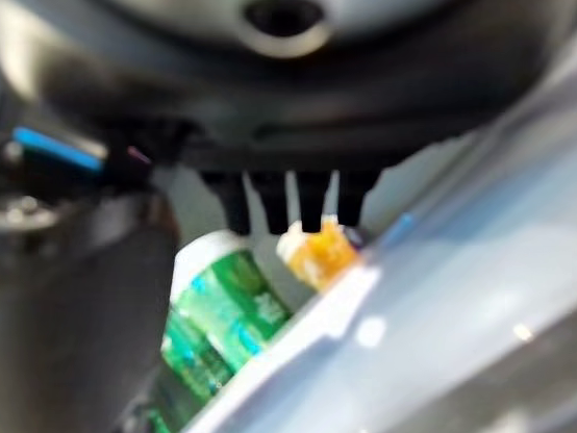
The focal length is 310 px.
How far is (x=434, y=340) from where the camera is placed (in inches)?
2.77

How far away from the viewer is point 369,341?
0.258 ft

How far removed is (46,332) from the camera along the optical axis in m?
0.057

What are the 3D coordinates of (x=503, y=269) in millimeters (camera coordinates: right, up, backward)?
(53, -13, -74)

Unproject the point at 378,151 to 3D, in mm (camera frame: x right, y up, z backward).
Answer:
(19, 14, -68)

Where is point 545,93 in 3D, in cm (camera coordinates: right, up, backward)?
(7.4, 3.6, -9.0)

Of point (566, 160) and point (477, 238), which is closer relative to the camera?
point (566, 160)

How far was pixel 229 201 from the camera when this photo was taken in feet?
0.427

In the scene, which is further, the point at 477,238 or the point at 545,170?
the point at 477,238

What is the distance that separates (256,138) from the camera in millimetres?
63

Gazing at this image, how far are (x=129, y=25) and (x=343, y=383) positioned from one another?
0.106m

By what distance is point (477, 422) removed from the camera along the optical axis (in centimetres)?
7.5

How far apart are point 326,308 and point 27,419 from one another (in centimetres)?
8.3

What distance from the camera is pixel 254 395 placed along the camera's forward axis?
0.306 ft

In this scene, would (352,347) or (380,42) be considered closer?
(380,42)

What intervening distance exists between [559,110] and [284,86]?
61mm

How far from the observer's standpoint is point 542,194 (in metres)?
0.068

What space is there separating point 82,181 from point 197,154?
0.022m

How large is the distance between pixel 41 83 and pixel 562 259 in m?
0.107

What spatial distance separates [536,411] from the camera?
7.8cm
